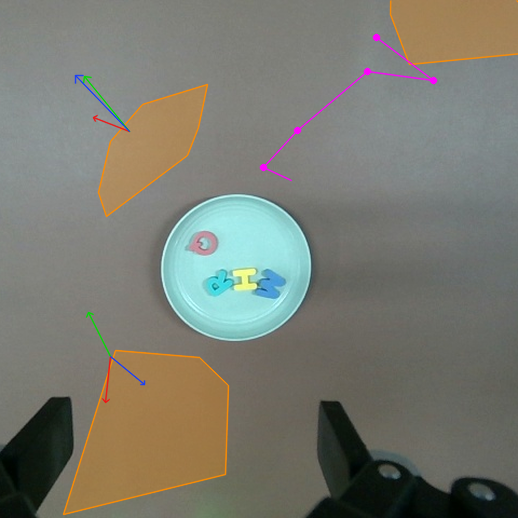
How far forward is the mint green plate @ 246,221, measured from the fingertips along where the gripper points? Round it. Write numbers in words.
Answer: Forty-one centimetres
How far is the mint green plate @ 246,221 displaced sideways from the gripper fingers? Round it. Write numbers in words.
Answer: Right: four centimetres
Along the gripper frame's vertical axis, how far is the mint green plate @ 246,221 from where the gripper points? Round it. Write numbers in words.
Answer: Up: eight centimetres
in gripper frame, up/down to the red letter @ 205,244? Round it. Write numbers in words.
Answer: Up: five centimetres
